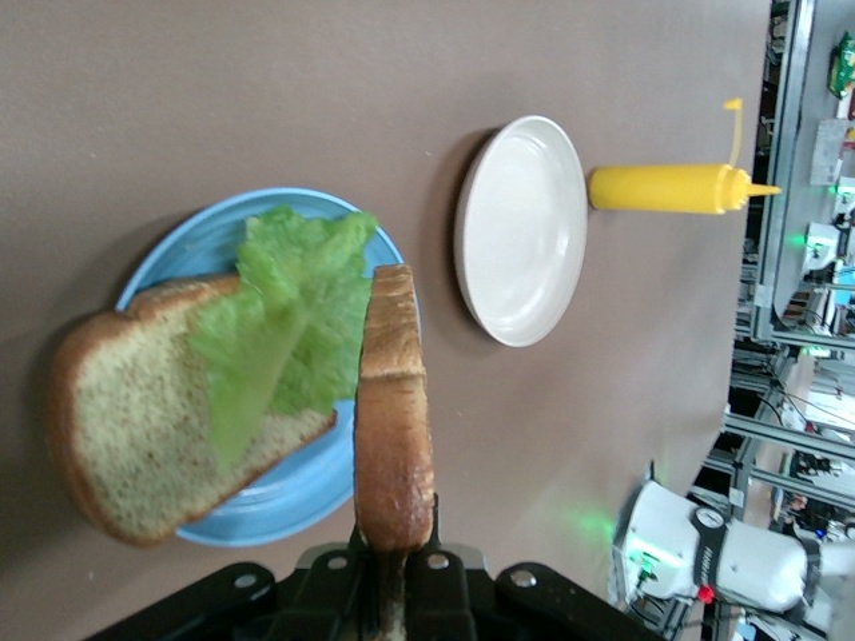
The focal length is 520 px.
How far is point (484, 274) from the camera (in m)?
0.457
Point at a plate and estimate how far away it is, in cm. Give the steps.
Pixel: (521, 230)
Opposite edges: (515, 346), (526, 117)
Size in pixels = √((526 - 515)² + (346 - 117)²) = 229 px
Physical size ≈ 20.0 cm
Distance from the camera = focal length × physical size / size in pixels = 520 × 20.0 / 229 = 45.4 cm
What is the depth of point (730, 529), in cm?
85.1
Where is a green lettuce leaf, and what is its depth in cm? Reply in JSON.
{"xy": [277, 343], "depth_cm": 24.8}
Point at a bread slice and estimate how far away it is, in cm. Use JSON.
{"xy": [126, 394], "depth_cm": 21.2}
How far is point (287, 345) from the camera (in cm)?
25.4
